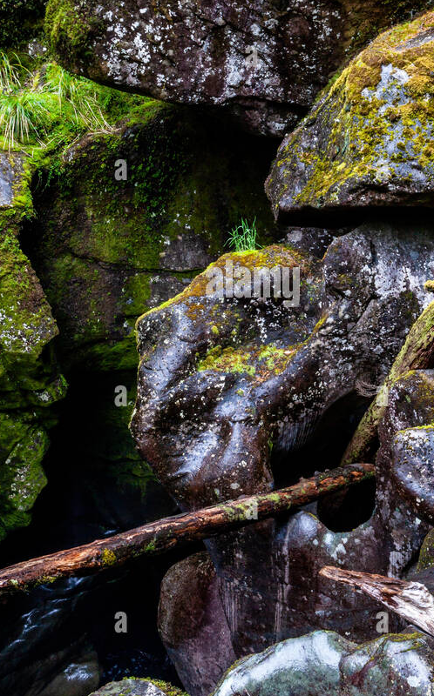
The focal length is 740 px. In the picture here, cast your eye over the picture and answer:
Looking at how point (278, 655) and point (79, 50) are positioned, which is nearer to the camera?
point (278, 655)

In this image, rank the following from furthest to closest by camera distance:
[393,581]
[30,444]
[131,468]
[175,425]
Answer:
[131,468]
[30,444]
[175,425]
[393,581]

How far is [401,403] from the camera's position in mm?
5281

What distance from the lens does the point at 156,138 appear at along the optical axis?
917 cm

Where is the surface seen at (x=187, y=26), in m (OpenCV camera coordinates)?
(-0.29, -3.23, 7.29)

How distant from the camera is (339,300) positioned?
6615 mm

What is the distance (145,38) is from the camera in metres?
7.41

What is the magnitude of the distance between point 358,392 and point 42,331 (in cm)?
365

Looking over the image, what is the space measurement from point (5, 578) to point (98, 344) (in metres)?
4.95

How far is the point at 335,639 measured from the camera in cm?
505

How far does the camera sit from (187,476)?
664 cm

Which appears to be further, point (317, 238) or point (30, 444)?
point (30, 444)

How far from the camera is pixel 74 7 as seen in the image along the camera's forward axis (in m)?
7.63

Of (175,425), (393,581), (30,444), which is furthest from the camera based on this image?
(30,444)

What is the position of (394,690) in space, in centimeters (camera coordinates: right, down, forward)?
(102, 196, 424)

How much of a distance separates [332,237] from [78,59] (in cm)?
329

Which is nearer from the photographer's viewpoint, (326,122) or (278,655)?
(278,655)

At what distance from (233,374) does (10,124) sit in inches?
187

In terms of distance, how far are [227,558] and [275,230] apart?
12.8 feet

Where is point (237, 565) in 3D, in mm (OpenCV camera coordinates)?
(196, 2014, 6877)

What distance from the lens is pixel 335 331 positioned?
21.5ft

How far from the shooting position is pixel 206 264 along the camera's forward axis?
9379 millimetres

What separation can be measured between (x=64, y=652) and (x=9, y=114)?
7013mm
